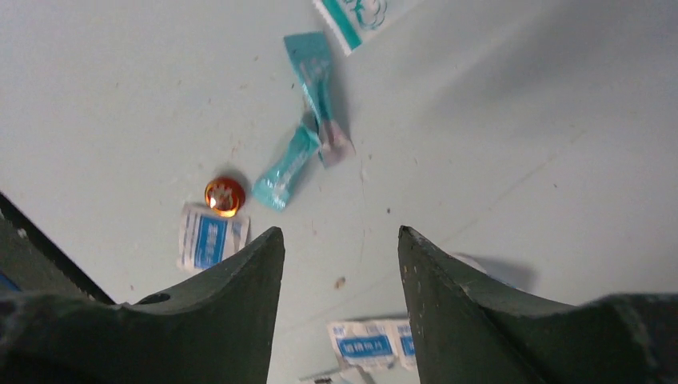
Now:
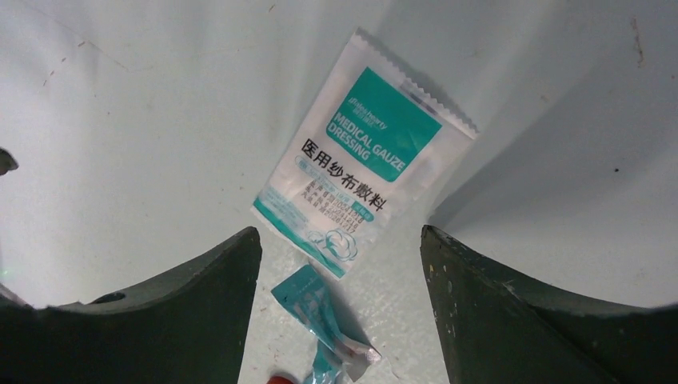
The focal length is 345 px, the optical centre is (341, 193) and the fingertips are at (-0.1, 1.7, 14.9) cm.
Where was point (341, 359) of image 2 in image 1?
[322, 140]
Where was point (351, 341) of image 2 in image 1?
[335, 127]
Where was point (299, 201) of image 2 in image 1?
out of view
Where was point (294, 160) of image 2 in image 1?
out of view
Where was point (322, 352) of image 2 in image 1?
[308, 125]
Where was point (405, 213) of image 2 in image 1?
out of view
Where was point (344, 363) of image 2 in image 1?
[323, 145]
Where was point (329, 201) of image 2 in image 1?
out of view
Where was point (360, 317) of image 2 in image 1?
[352, 106]
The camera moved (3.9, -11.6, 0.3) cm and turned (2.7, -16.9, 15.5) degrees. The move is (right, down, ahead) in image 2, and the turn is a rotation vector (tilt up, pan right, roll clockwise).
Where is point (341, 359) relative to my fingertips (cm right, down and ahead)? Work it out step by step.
Same point in image 1: (322, 140)
Lens distortion: small
Without the rotation = (322, 140) rotated by (-2.7, 16.9, -15.5) degrees = (412, 149)
Disparity in y = 149 - 359 = -210 px
Pixels from centre = 149 - 193 = -44 px
Depth = (focal length * move down - pixels from centre * move ahead) / disparity = (345 * (-11.6) - (-44) * 0.3) / (-210) = (-4002 - (-13.2)) / (-210) = -3988.8 / (-210) = 19.0 cm
Right of the camera = (x - centre x) * depth / focal length = (341 - 341) * 19.0 / 345 = 0.0 cm
Down from the camera = (y - centre y) * depth / focal length = (359 - 193) * 19.0 / 345 = 9.1 cm
Offset = (right, down, depth) - fingertips = (0.0, 9.1, 19.0) - (-0.1, 1.7, 14.9) = (0.1, 7.4, 4.1) cm
Would closing now pinch that exact spot? no
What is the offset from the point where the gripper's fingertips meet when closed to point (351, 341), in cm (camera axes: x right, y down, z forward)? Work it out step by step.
Same point in image 1: (335, 127)
Lens distortion: small
Without the rotation = (335, 127) rotated by (-2.7, 16.9, -15.5) degrees = (422, 132)
Disparity in y = 132 - 341 = -209 px
Pixels from centre = 132 - 193 = -61 px
Depth = (focal length * move down - pixels from centre * move ahead) / disparity = (345 * (-11.6) - (-61) * 0.3) / (-209) = (-4002 - (-18.3)) / (-209) = -3983.7 / (-209) = 19.1 cm
Right of the camera = (x - centre x) * depth / focal length = (351 - 341) * 19.1 / 345 = 0.6 cm
Down from the camera = (y - centre y) * depth / focal length = (341 - 193) * 19.1 / 345 = 8.2 cm
Offset = (right, down, depth) - fingertips = (0.6, 8.2, 19.1) - (-0.1, 1.7, 14.9) = (0.7, 6.5, 4.2) cm
Would closing now pinch that exact spot? no
